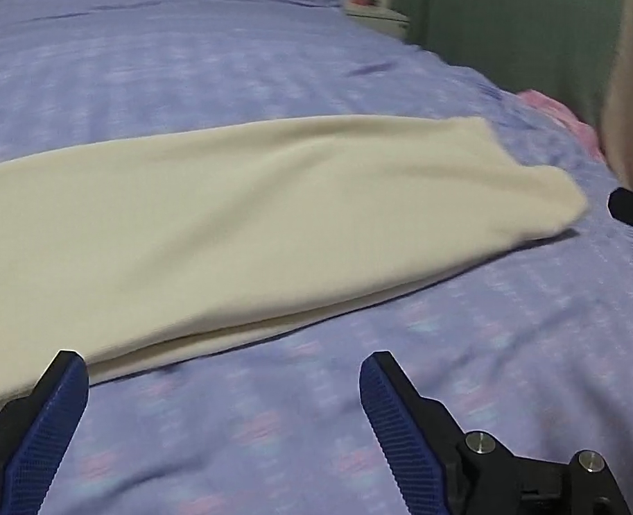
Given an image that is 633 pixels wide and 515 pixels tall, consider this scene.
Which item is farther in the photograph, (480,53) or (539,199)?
(480,53)

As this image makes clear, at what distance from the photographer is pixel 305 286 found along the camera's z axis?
30.3cm

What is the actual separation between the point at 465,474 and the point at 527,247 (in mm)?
387

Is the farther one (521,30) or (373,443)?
(521,30)

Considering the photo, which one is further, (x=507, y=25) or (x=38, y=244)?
(x=507, y=25)

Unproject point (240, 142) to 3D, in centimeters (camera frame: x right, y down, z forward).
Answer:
(-7.5, -11.8, 42.2)

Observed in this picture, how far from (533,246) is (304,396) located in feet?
0.990

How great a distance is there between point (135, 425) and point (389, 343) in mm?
171

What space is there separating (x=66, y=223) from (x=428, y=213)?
0.321 m

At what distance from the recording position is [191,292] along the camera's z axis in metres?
0.272

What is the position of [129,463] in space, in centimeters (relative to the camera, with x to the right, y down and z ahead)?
(-9.0, 10.7, 18.5)

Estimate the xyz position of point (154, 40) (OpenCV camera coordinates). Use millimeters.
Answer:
(-286, -407, 681)

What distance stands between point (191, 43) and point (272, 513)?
747 mm

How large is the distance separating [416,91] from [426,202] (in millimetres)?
340

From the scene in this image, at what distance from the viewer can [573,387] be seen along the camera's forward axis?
283mm

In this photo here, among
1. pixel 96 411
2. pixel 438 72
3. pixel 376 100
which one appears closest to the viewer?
pixel 96 411

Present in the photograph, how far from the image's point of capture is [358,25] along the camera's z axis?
1.147 m

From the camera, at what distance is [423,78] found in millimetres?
724

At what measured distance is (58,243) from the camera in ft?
0.917

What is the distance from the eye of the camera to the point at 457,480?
2.79 inches

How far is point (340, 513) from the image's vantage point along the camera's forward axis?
8.07 inches

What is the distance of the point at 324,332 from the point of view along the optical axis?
0.283 meters

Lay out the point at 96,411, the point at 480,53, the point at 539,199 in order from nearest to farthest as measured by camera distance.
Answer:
the point at 96,411
the point at 539,199
the point at 480,53
